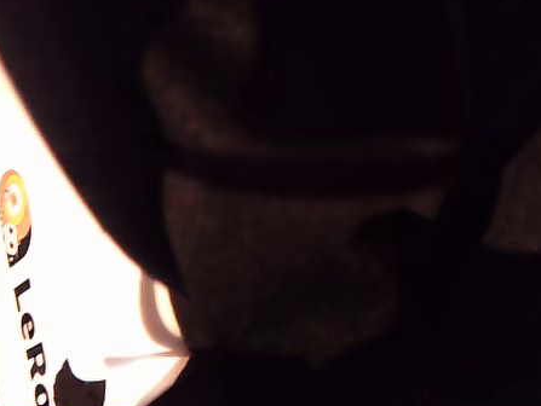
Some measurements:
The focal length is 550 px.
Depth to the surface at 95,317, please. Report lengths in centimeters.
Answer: 25.3
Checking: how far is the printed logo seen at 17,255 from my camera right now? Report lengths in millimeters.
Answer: 298
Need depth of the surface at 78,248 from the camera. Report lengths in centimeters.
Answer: 26.1
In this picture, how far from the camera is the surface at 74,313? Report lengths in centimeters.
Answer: 26.3
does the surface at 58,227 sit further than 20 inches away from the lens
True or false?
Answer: False
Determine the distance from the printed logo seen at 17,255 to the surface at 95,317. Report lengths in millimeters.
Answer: 75
